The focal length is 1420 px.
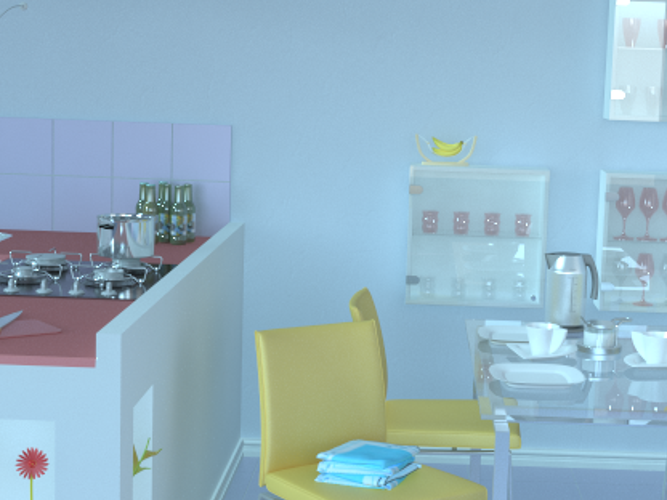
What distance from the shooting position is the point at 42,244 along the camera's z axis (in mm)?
4466

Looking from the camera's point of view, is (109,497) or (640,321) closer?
(109,497)

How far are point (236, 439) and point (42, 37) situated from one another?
1.47 metres

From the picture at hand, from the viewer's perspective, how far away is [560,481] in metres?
4.64

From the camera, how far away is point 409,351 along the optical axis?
15.7 ft

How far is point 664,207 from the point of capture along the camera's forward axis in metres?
4.52

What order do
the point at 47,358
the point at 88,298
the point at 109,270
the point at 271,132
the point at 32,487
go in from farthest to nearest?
1. the point at 271,132
2. the point at 109,270
3. the point at 88,298
4. the point at 32,487
5. the point at 47,358

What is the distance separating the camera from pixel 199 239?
15.4ft

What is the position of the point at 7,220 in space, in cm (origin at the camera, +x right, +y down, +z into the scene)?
(-108, -10, 481)

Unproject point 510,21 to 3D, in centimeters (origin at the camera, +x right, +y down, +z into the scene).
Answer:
(58, -75, 463)

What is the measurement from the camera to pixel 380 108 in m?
4.69

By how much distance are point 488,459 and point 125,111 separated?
1.68 m

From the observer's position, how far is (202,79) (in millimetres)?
4718

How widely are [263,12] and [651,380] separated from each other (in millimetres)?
1919

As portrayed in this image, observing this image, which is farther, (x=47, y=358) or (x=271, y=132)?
(x=271, y=132)

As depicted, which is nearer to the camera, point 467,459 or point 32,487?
point 32,487

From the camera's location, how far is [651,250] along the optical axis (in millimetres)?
4541

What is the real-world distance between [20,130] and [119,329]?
2058mm

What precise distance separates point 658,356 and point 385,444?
2.50 ft

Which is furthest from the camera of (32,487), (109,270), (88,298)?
(109,270)

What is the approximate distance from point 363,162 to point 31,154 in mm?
1094

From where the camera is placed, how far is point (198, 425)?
3884 millimetres

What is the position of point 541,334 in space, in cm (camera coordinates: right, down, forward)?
(54, 22, 368)
